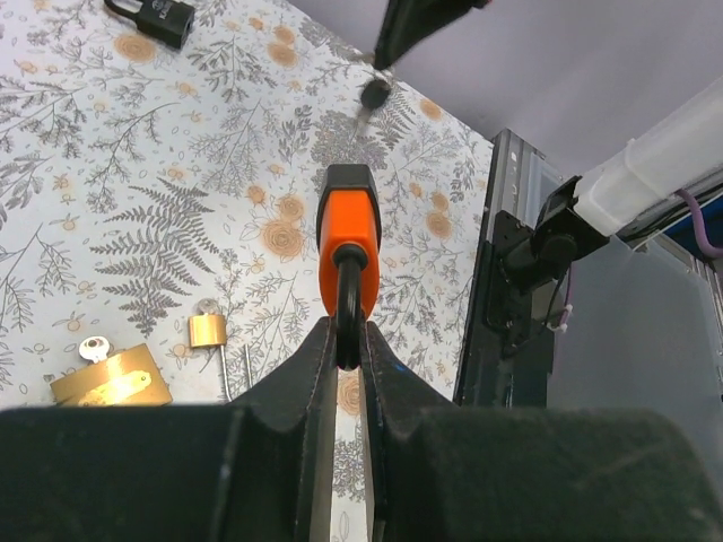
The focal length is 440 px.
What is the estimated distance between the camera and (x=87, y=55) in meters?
0.442

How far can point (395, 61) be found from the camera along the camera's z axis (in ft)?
1.063

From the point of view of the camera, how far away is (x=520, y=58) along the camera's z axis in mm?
655

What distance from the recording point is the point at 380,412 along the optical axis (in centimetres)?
7.5

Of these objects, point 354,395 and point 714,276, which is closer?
point 354,395

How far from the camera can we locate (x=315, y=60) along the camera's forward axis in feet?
1.981

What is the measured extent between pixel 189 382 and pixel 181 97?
305 mm

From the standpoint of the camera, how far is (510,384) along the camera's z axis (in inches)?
20.26

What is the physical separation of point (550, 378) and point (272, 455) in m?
0.578

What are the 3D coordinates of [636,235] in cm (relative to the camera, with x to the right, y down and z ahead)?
(51.0, -7.1, 78.8)

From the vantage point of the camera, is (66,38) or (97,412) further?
(66,38)

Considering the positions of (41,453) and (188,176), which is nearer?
(41,453)

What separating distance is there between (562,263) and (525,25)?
35.6 centimetres

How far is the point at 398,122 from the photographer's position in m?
0.630

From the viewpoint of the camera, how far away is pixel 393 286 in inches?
19.57

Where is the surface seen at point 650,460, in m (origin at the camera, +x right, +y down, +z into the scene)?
(0.021, 0.013, 0.032)

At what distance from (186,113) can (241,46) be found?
0.470 ft

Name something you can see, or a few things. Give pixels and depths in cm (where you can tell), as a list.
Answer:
- black padlock [158, 14]
- orange padlock [349, 220]: 13.9 cm
